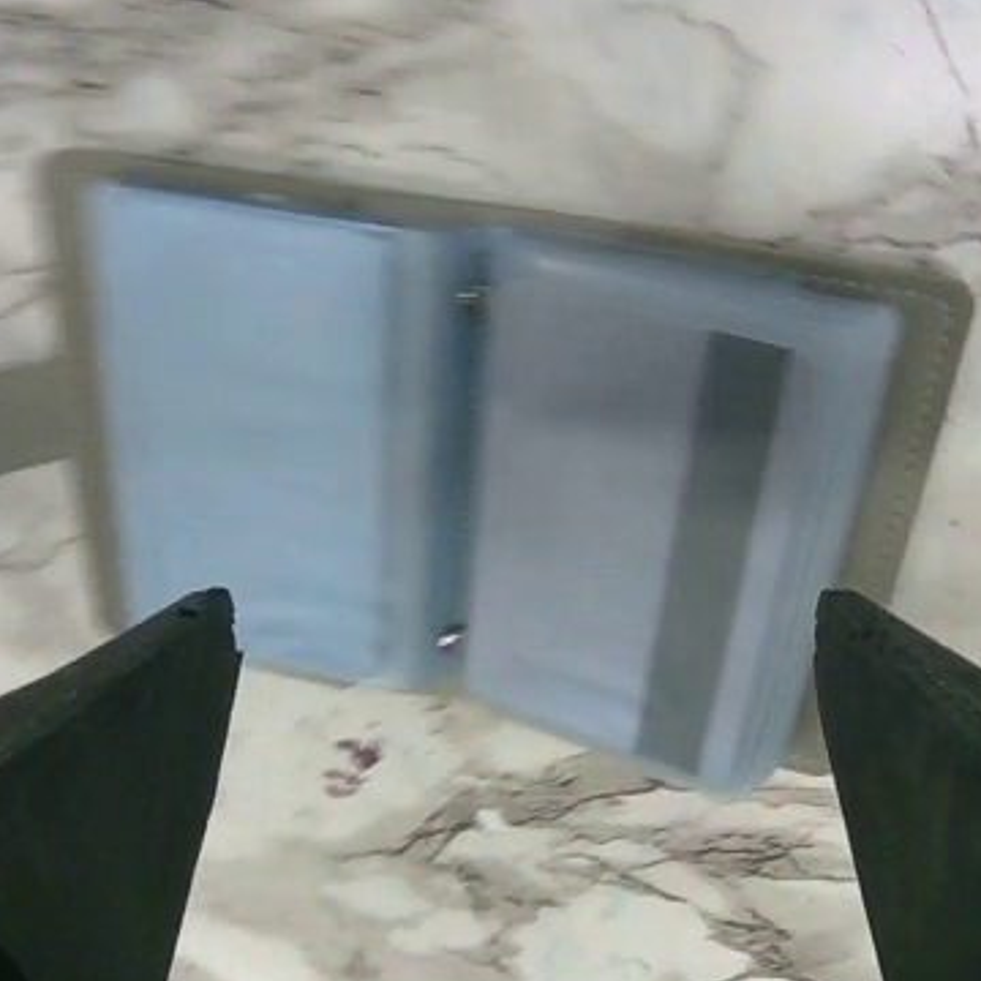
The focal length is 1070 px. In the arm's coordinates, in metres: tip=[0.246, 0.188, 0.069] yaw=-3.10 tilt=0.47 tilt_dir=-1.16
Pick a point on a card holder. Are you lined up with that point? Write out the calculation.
Card holder: at (551, 470)
Spot straight below the gripper: (573, 497)
Gap right in the picture ≈ -0.004 m
Gap up in the picture ≈ 0.004 m
Picture right, in the arm's axes = (cos(yaw), sin(yaw)) = (cos(-3.10), sin(-3.10)) = (-0.999, -0.042)
Picture up, in the arm's axes = (-sin(yaw), cos(yaw)) = (0.042, -0.999)
Move = gap right * picture right + gap up * picture up = -0.004 * (-0.999, -0.042) + 0.004 * (0.042, -0.999) = (0.004, -0.004) m
Goal = tip + move = (0.246, 0.188) + (0.004, -0.004) = (0.250, 0.184) m
Distance to move = sqrt(0.004^2 + (-0.004)^2) = 0.006 m
Lined up (within 0.02 m)? 0.006 < 0.02, so yes
